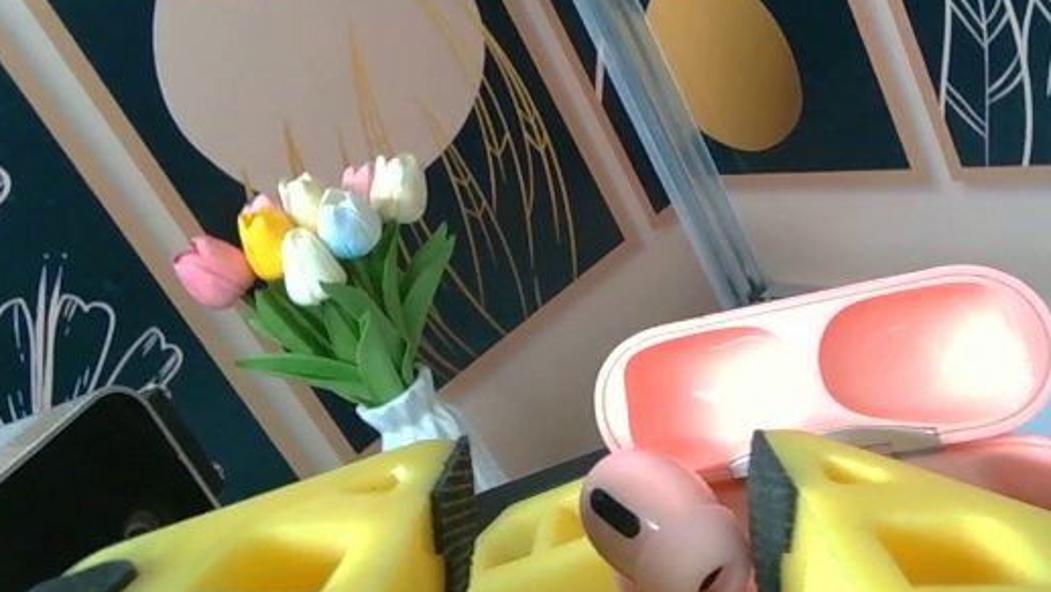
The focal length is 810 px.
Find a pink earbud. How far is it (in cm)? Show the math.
Position in the image: (657, 525)
Edge pixels: (624, 575), (710, 488)
Apparent span = √((710 - 624)² + (575 - 488)²) = 122 px
True span ≈ 1.5 cm
Depth = focal length · true span / apparent span = 810 · 1.5 / 122 = 10.0 cm
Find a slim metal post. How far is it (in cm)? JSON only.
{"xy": [596, 13], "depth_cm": 74.8}
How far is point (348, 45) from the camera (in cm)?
63.2
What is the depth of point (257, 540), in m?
0.069
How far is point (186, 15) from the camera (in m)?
0.567
